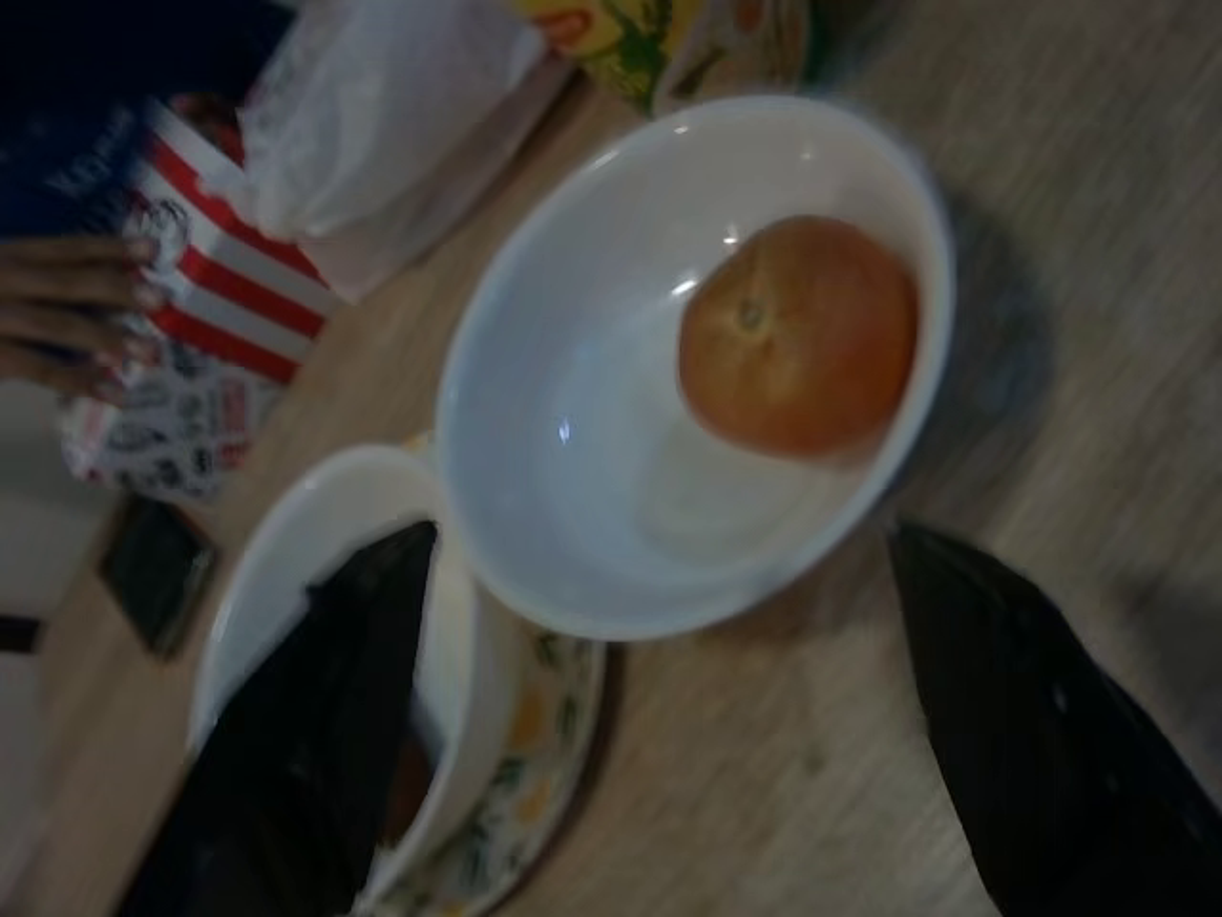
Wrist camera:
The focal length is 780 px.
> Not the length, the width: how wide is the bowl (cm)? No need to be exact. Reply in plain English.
Best guess: 15 cm.
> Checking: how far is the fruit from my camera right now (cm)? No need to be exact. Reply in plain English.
18 cm, roughly.
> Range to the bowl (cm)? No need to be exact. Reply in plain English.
Somewhere near 26 cm.
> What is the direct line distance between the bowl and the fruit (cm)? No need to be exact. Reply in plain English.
Close to 10 cm.
